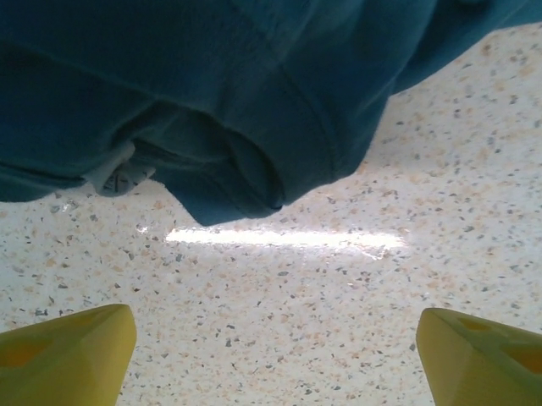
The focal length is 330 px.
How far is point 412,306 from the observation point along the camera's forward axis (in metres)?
0.169

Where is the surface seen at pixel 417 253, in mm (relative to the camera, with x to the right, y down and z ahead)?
(70, 24, 157)

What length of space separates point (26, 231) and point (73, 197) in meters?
0.026

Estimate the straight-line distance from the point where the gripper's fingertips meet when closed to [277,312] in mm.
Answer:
71

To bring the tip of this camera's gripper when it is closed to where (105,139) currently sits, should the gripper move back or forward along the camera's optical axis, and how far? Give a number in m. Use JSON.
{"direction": "back", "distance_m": 0.033}

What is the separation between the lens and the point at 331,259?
0.153 meters

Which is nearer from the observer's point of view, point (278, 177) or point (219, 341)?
point (278, 177)

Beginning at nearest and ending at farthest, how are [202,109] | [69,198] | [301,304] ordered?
[202,109], [69,198], [301,304]

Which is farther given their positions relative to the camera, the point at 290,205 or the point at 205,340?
the point at 205,340

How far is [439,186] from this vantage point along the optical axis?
14.5 centimetres

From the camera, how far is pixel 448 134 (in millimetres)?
137

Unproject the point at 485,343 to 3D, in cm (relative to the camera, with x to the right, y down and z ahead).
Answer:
(4.5, 3.0, 6.8)

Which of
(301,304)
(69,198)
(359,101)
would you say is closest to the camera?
(359,101)

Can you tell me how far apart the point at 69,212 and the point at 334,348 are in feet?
0.469

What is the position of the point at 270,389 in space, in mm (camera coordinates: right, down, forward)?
(0, 103, 179)

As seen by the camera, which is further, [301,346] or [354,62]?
[301,346]

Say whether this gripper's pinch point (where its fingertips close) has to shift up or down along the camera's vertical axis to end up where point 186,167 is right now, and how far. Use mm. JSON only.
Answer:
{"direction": "up", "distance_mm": 44}

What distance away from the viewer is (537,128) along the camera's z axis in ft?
0.460

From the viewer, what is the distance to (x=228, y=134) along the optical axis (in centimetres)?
8.2

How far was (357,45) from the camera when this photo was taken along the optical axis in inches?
3.00

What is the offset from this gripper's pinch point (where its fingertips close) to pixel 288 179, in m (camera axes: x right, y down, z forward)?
(0.004, -0.041, 0.007)

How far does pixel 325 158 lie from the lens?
0.095 m

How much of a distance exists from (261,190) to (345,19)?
53 millimetres

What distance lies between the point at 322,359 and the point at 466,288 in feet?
0.274

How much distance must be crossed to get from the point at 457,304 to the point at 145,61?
0.185m

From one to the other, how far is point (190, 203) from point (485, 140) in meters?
0.125

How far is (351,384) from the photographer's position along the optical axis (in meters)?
0.184
